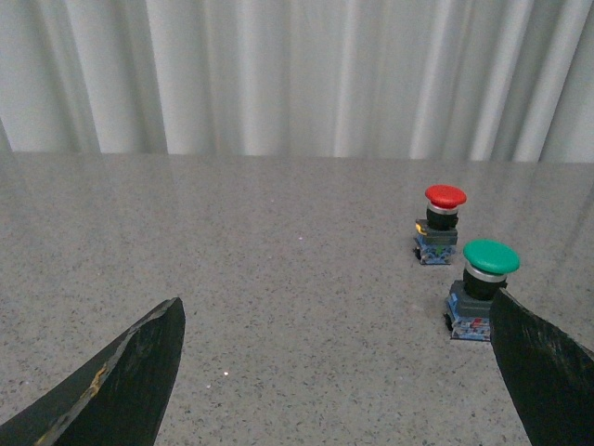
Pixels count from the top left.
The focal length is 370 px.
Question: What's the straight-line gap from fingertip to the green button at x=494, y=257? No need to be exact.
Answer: 20 centimetres

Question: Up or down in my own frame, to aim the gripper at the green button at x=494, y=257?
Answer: down

